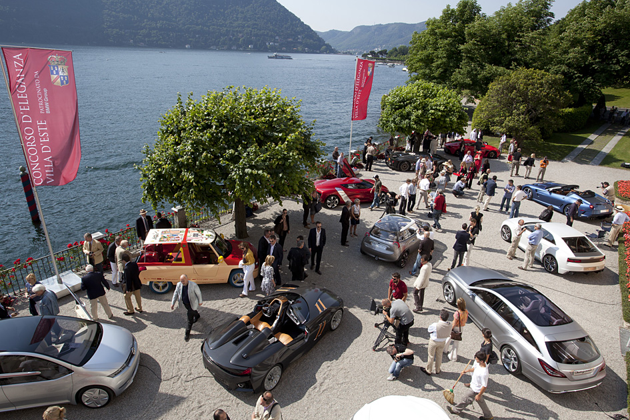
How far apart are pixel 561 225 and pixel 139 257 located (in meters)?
14.3

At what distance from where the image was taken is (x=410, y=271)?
1300 cm

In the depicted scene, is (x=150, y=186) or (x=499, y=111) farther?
(x=499, y=111)

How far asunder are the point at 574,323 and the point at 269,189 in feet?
29.3

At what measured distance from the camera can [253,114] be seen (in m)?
13.8

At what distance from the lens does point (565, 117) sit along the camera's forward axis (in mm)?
39516

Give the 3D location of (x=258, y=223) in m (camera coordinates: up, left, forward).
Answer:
(-0.58, 2.42, 16.22)

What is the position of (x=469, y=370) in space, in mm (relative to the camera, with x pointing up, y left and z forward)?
(-3064, -2956, 7264)

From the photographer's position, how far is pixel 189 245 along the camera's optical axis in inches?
434

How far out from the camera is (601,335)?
10.2 m

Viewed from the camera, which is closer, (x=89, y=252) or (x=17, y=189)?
(x=89, y=252)

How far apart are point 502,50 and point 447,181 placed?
30.9 metres

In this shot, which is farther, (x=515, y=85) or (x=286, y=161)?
(x=515, y=85)

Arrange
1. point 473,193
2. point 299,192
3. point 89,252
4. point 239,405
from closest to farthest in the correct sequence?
point 239,405 → point 89,252 → point 299,192 → point 473,193

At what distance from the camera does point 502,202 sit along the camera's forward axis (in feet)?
60.0

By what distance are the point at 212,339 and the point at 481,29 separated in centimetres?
4393

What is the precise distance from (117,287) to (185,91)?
236ft

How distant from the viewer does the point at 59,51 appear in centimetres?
936

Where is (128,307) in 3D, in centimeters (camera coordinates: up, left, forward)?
(-258, 493, 1004)

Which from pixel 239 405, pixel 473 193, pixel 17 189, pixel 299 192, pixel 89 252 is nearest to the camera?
pixel 239 405

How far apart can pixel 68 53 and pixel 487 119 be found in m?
30.7

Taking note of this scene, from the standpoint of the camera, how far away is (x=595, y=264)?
504 inches

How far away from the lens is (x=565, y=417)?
7552 mm
